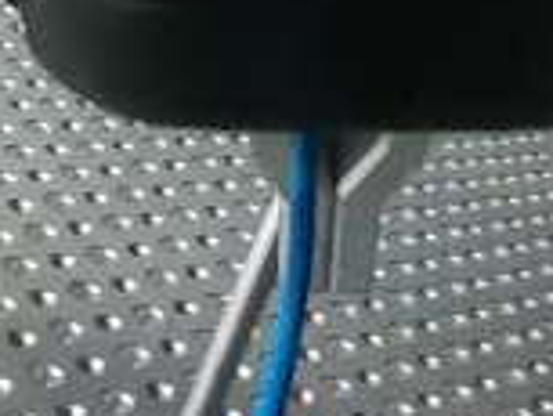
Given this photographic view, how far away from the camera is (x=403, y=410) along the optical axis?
33.4cm

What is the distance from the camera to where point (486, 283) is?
411mm

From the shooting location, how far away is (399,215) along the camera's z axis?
1.418ft

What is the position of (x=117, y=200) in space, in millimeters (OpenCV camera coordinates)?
(-54, -2, 368)

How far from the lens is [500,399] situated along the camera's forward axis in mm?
354

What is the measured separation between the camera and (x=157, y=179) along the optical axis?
1.274 feet

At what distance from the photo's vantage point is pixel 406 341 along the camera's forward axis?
1.188 feet

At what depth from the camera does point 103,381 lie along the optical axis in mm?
293

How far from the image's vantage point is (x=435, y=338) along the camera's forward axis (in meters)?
0.369

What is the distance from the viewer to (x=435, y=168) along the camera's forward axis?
48.0cm

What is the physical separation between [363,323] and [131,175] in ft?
0.318

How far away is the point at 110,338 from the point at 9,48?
0.166 meters

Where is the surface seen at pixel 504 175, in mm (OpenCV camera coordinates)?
(103, -15, 502)

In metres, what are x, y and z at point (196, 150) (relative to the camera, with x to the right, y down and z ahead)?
(-0.030, -0.022, 0.416)
